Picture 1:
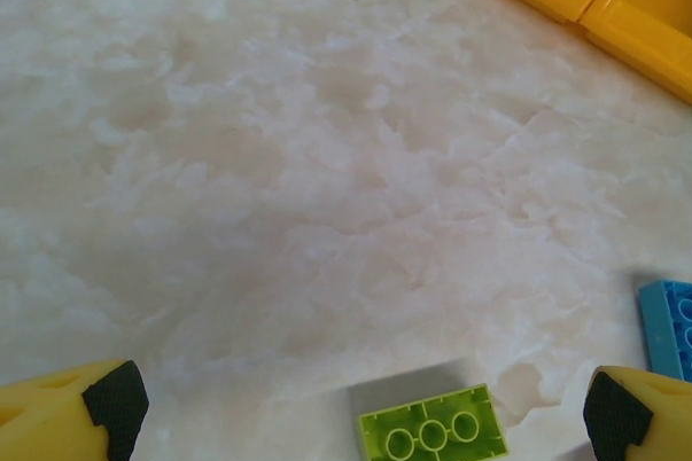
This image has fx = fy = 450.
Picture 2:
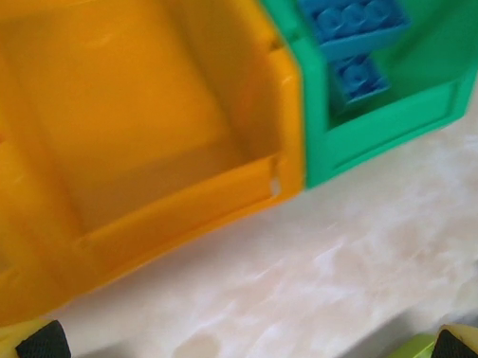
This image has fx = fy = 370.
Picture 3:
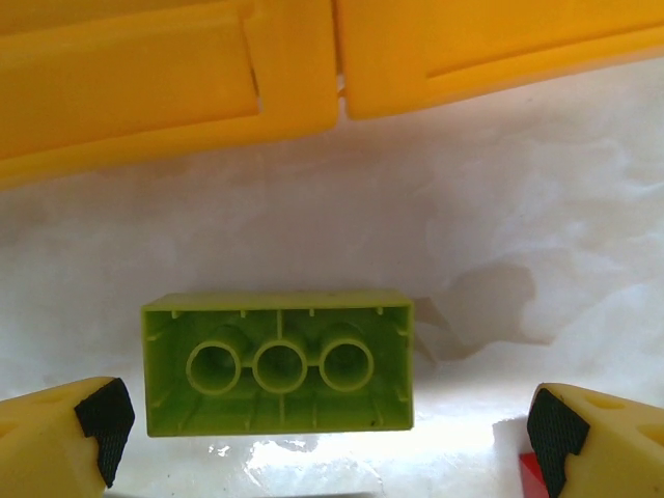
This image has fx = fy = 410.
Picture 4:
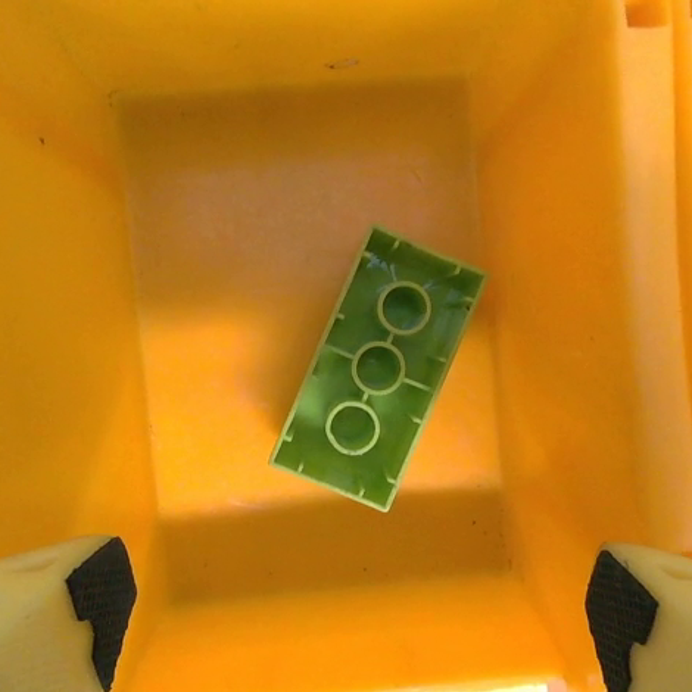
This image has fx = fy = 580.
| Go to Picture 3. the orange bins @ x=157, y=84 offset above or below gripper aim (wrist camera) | Up by 7 centimetres. |
